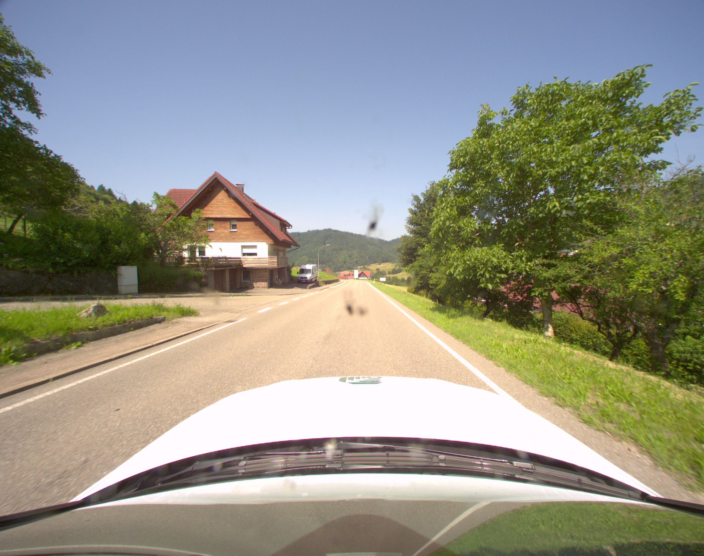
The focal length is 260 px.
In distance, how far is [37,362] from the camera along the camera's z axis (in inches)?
187

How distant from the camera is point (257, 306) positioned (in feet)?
44.7

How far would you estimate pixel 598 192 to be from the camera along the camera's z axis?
310 inches

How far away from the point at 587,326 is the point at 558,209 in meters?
19.0

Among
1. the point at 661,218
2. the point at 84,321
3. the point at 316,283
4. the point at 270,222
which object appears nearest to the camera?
the point at 661,218

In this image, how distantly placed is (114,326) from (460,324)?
922cm

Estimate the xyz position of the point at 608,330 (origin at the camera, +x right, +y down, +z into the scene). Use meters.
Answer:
(11.24, 2.37, 11.75)

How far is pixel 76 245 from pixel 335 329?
1239 cm

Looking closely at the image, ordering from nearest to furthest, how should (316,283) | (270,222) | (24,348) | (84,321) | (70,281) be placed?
1. (24,348)
2. (84,321)
3. (70,281)
4. (270,222)
5. (316,283)

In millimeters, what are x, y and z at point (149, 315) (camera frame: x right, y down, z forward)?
(-6203, 1162, 7881)

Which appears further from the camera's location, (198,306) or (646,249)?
(198,306)

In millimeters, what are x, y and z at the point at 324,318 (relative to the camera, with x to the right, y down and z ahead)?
(-1177, 1515, 9558)

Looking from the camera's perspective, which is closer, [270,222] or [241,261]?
[241,261]

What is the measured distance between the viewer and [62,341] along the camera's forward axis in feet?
18.1

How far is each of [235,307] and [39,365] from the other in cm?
772

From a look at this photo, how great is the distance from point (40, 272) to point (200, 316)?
7157mm

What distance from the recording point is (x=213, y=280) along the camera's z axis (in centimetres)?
2232

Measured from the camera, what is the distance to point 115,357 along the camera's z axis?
514cm

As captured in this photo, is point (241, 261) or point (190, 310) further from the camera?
point (241, 261)

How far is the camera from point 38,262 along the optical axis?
1103 cm

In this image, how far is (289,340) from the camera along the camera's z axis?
6.45 metres

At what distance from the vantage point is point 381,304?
14099 millimetres

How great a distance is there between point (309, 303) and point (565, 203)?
1189 cm
